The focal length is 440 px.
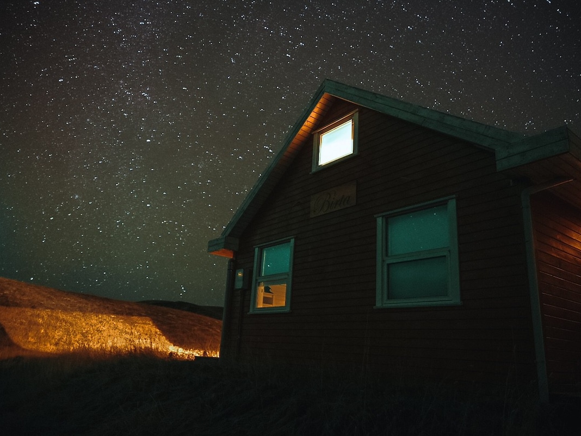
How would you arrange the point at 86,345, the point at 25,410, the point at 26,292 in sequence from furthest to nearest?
1. the point at 26,292
2. the point at 86,345
3. the point at 25,410

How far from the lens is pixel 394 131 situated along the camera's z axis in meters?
8.79

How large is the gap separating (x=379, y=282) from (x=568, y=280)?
301 cm

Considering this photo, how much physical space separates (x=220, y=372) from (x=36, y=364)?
774cm

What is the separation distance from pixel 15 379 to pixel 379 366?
8663 mm

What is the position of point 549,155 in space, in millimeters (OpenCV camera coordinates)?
(3265, -790, 5478)

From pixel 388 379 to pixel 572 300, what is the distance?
3.13 metres

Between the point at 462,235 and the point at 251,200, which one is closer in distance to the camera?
the point at 462,235

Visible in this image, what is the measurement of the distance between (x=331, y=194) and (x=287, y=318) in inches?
118

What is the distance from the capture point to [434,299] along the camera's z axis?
7.14m

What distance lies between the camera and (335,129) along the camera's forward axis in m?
10.7

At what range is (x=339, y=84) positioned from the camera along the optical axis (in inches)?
404

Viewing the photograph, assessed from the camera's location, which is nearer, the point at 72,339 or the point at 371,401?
the point at 371,401

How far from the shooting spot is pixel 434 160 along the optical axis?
7819mm

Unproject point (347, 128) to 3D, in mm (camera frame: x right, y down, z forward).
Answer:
(1343, -2103, 10314)

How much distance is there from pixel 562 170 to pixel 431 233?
2.30 meters

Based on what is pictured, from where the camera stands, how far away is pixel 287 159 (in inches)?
443

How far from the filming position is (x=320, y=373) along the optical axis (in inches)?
283

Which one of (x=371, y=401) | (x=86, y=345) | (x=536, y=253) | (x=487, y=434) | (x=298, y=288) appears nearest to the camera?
(x=487, y=434)

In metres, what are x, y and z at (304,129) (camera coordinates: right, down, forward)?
(0.37, -2.23, 11.03)

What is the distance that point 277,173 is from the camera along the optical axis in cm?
1140

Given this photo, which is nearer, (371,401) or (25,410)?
(371,401)

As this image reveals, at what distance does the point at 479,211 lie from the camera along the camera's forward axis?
6.89m
